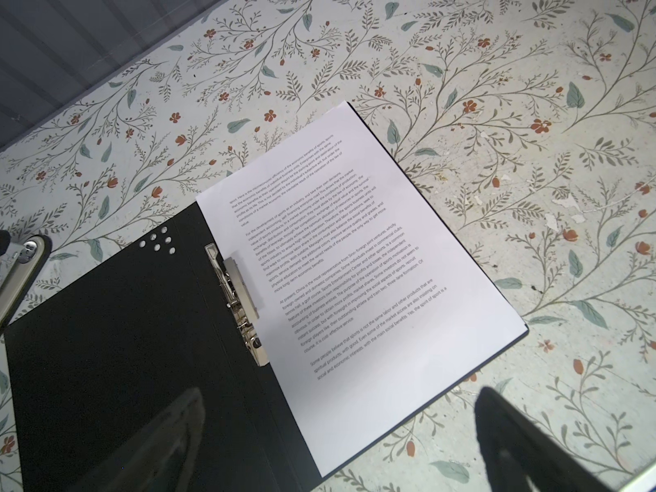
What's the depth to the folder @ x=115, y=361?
30.4 centimetres

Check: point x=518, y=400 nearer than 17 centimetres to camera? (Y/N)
N

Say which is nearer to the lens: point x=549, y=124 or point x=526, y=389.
point x=526, y=389

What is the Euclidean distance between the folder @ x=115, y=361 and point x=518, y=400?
39.6 centimetres

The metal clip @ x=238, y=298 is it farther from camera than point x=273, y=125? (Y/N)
N

